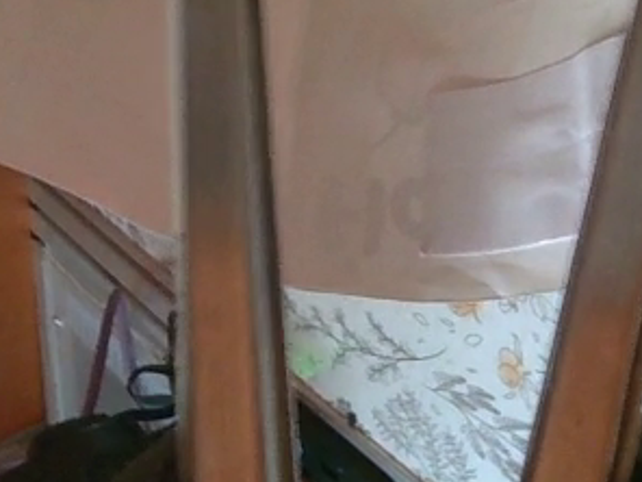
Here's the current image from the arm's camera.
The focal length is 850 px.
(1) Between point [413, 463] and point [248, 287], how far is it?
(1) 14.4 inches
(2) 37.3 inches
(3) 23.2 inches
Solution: (1)
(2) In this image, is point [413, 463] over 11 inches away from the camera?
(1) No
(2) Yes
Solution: (2)
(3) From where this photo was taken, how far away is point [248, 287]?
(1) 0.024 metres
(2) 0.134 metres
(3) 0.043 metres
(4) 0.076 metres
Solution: (4)
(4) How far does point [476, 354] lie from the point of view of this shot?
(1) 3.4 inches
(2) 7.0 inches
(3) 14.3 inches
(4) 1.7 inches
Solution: (3)
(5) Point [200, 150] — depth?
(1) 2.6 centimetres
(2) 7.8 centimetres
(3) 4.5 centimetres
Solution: (2)
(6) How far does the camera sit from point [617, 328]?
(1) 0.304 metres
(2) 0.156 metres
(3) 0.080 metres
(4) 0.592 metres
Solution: (3)
